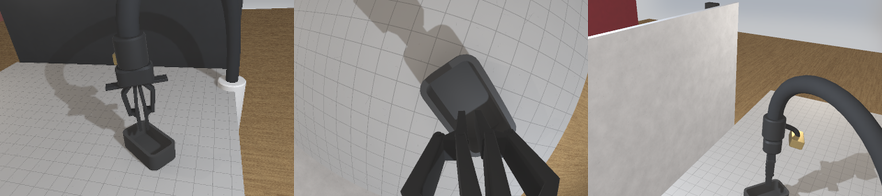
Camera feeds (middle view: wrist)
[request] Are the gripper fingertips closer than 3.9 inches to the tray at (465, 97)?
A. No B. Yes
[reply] B
